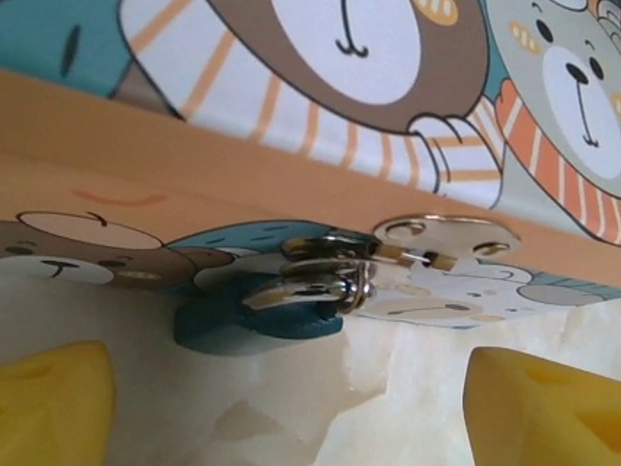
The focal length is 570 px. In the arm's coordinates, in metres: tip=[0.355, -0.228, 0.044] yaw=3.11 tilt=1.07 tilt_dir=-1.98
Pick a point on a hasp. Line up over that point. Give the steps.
Hasp: at (439, 245)
Spot straight below the gripper: (207, 393)
Gap right in the picture ~ 0.008 m
Gap up in the picture ~ 0.015 m
Picture right, in the arm's axes = (cos(yaw), sin(yaw)) = (cos(3.11), sin(3.11)) = (-1.000, 0.032)
Picture up, in the arm's axes = (-sin(yaw), cos(yaw)) = (-0.032, -1.000)
Move = gap right * picture right + gap up * picture up = 0.008 * (-1.000, 0.032) + 0.015 * (-0.032, -1.000) = (-0.008, -0.015) m
New position = tip + move = (0.355, -0.228) + (-0.008, -0.015) = (0.347, -0.243) m
Length of the move = sqrt((-0.008)**2 + (-0.015)**2) = 0.017 m
Already lined up (within 0.02 m)? 0.017 < 0.02, so yes
